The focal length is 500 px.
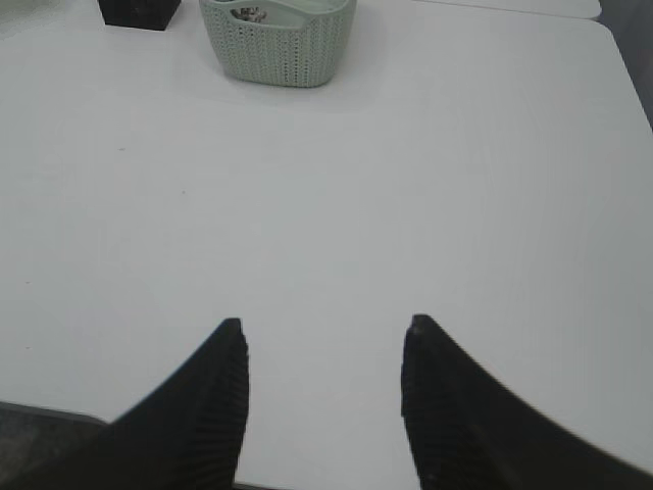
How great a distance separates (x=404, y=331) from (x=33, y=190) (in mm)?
332

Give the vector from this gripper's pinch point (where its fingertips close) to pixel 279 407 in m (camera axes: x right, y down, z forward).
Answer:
(-0.031, 0.094, 0.207)

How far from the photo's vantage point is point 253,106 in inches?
20.21

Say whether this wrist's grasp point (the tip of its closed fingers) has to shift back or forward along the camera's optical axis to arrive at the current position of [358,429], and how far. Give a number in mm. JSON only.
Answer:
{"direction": "forward", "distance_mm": 201}

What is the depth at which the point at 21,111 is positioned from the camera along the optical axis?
1.611 feet

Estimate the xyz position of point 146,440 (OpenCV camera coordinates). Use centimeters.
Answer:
(-2.5, 3.0, 7.1)

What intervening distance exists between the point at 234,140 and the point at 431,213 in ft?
0.652

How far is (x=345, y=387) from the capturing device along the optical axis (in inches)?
13.32

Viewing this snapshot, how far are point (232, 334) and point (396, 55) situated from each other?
530 millimetres

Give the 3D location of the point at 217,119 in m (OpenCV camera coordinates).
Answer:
(-0.110, -0.105, 0.498)

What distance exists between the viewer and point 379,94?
0.534 m

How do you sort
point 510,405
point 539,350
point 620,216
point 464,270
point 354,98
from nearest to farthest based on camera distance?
point 510,405 < point 539,350 < point 464,270 < point 620,216 < point 354,98

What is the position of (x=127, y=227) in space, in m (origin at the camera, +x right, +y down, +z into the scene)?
(-0.165, 0.001, 0.411)

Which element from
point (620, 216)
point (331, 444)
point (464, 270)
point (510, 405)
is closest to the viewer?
point (510, 405)

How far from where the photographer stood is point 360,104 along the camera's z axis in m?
0.523

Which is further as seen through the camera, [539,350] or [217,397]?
[539,350]

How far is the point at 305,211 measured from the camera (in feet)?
1.409

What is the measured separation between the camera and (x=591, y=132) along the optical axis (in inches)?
20.01

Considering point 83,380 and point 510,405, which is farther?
point 83,380

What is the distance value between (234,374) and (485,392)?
0.158 ft

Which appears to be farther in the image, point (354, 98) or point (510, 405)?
point (354, 98)

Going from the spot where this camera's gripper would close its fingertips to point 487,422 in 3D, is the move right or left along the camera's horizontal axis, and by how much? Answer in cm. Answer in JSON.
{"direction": "right", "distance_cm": 2.5}

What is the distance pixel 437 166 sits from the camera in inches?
18.49

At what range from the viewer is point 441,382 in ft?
0.293

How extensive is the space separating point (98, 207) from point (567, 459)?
0.424 m

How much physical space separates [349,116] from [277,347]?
0.257 m

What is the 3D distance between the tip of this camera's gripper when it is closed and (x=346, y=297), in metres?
0.261
